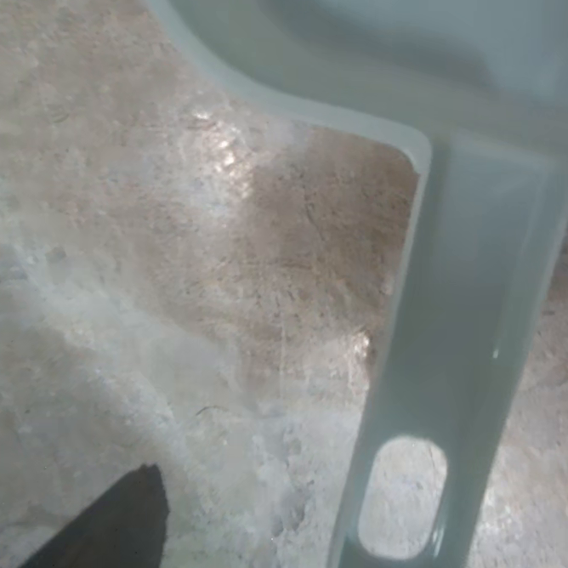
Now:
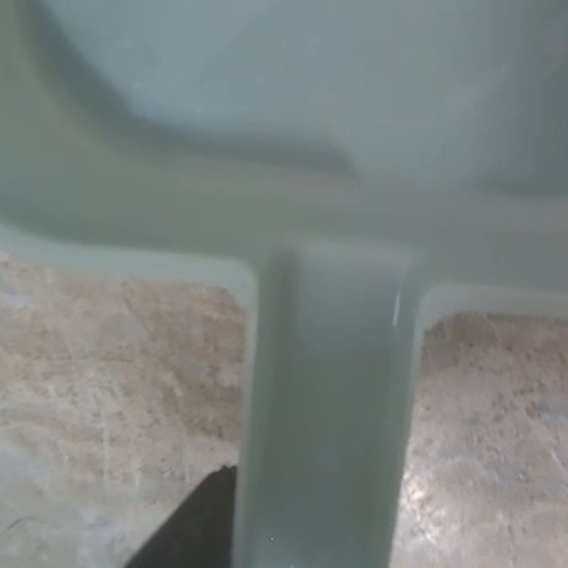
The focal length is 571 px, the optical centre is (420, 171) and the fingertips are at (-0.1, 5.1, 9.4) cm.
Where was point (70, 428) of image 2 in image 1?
[253, 326]
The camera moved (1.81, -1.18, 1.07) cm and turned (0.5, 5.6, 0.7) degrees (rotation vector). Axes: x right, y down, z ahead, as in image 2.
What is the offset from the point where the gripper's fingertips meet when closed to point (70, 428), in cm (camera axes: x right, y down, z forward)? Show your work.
Match in image 1: (253, 326)
Lens distortion: small
With the camera's turn undone = (253, 326) rotated by (-0.5, -5.6, -0.7) degrees = (192, 339)
Shift in x = 192 − 70 = 122 px
Pixels from centre = 192 − 420 = -228 px
Depth = (focal length × move right − pixels from centre × move ahead) / shift = (571 × 1.81 − (-228) × 1.07) / 122 = (1033.51 − (-243.96)) / 122 = 1277.47 / 122 = 10.5 cm
Right of the camera ≈ -6.5 cm
Down from the camera ≈ 4.3 cm
From the fingertips = (right, down, depth) − fingertips = (-6.5, 4.3, 10.5) − (-0.1, 5.1, 9.4) = (-6.4, -0.8, 1.1) cm
If I closed now, would that point be between the fingertips? no
